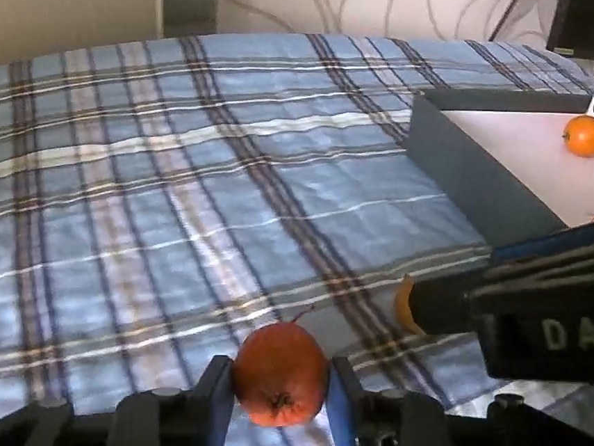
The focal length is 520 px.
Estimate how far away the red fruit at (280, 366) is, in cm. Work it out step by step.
Physical size ≈ 3.1 cm
Opposite edges: (278, 322), (283, 427)
Size in pixels = √((283 - 278)² + (427 - 322)²) = 105 px
Distance from the camera = focal length · physical size / size in pixels = 520 · 3.1 / 105 = 15.4 cm
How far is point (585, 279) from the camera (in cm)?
7.7
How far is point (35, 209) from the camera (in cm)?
24.3
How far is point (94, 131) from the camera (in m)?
0.299
